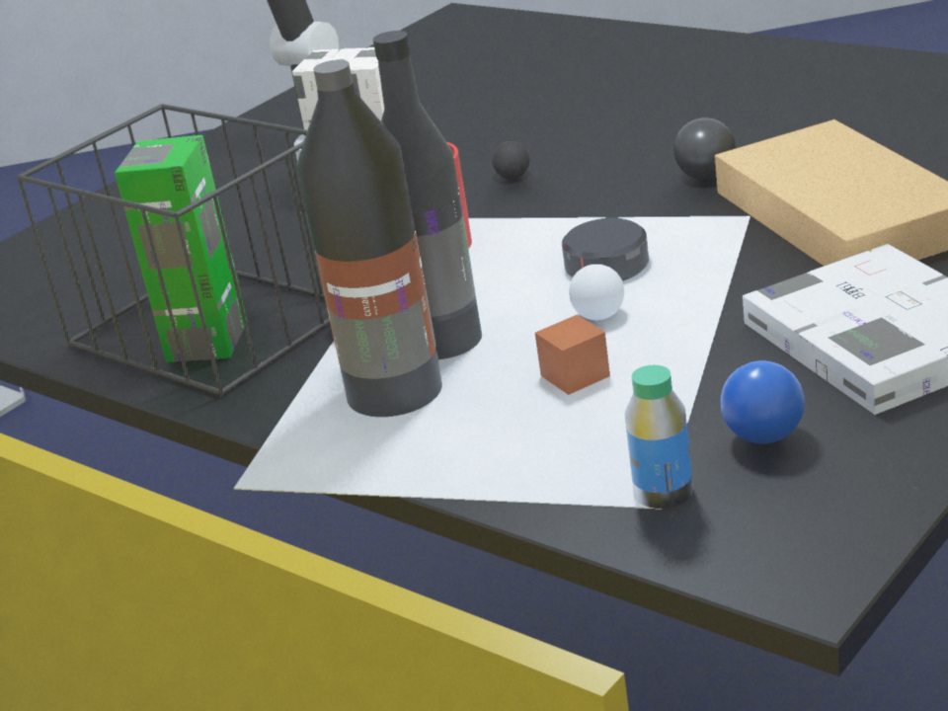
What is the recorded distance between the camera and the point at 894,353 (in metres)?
1.359

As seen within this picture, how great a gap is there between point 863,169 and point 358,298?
570mm

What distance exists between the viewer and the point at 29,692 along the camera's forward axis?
1.308m

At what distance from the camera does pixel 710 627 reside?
1173 millimetres

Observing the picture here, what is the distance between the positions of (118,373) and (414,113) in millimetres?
406

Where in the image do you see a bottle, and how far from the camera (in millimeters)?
[367,252], 1362 millimeters

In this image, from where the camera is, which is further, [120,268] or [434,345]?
[120,268]

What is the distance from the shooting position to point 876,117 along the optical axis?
1863 millimetres

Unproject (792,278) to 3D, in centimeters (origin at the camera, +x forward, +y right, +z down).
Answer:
(149.5, 29.2, -7.0)

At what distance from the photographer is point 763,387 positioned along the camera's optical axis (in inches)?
50.60

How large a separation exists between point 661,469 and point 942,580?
1.041 meters

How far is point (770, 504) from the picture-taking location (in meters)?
1.252

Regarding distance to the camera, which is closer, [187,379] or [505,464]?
[505,464]

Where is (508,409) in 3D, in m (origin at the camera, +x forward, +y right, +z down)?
(1.424, 0.030, 0.047)

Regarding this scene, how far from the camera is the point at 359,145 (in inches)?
52.32

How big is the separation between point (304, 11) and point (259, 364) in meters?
0.511

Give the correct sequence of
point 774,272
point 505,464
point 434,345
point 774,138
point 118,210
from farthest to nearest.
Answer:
point 118,210 → point 774,138 → point 774,272 → point 434,345 → point 505,464

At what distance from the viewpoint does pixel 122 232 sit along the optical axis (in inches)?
74.17
